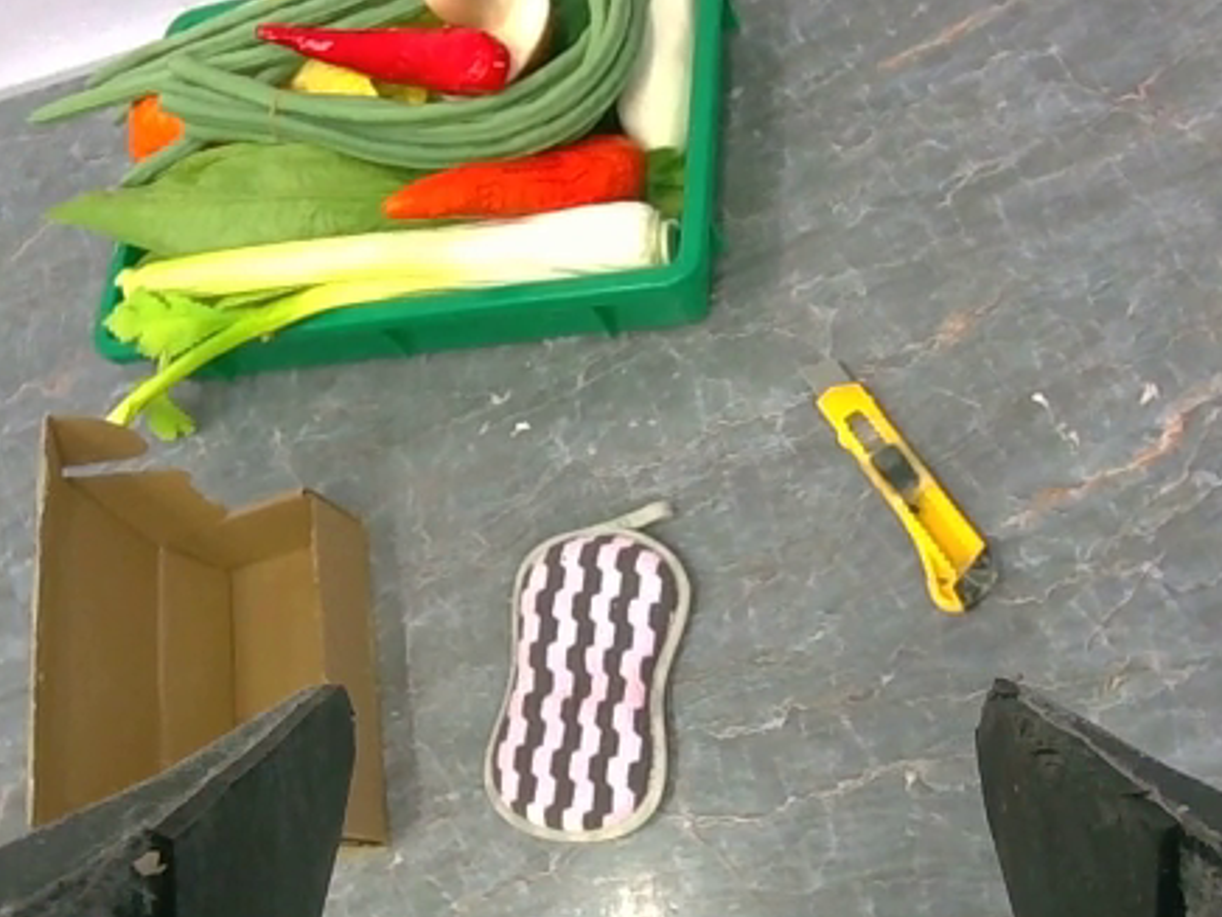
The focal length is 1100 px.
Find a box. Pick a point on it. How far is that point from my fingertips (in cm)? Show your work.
Where the fingertips would meet: at (662, 714), depth ≈ 14.9 cm
Box: at (189, 612), depth ≈ 57.9 cm
Ahead = object depth − fingertip depth = 57.9 − 14.9 = 43.0 cm
Right of the fingertips ≈ -25.8 cm
Down from the fingertips ≈ 0.0 cm
Straight-line distance = √(ahead² + right² + down²) = √(43.0² + (-25.8)² + 0.0²) = 50.1 cm
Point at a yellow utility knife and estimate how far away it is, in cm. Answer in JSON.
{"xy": [954, 551], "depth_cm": 49.5}
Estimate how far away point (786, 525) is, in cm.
53.2
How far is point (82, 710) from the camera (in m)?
0.501
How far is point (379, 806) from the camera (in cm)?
54.7
